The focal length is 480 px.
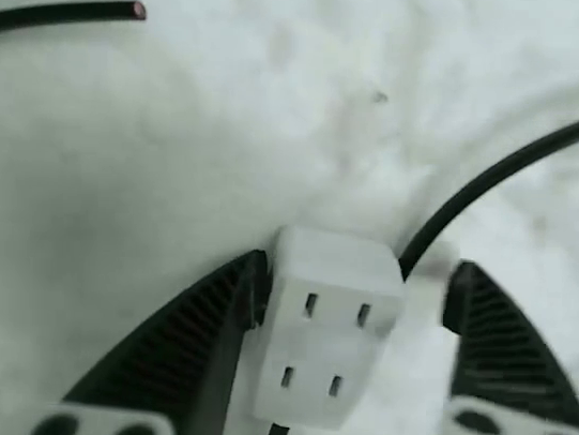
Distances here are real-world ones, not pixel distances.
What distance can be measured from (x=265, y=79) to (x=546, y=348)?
8.3 cm

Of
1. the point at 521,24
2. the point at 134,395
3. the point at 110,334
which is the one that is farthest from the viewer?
the point at 110,334

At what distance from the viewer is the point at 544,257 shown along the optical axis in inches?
5.33

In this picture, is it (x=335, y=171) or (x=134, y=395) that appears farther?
(x=335, y=171)

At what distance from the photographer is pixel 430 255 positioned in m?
0.135

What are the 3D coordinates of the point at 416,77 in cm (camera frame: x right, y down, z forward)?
(3.0, -3.3, 11.3)

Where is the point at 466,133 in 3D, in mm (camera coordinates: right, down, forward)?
(44, -21, 120)

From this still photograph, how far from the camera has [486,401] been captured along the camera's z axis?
0.269 feet

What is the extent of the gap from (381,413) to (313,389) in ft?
0.132

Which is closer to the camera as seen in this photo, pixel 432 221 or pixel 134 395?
pixel 134 395

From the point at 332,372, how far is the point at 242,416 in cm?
4.5

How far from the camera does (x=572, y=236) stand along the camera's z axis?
5.21 inches

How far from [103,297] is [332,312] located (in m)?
0.067

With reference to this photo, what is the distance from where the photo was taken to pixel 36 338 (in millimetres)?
148

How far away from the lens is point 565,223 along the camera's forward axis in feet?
0.428

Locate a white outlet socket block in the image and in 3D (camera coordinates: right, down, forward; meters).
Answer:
(326,335), at (0.010, 0.031, 0.127)

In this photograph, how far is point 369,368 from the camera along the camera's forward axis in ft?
0.434

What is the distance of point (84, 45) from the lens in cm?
11.0
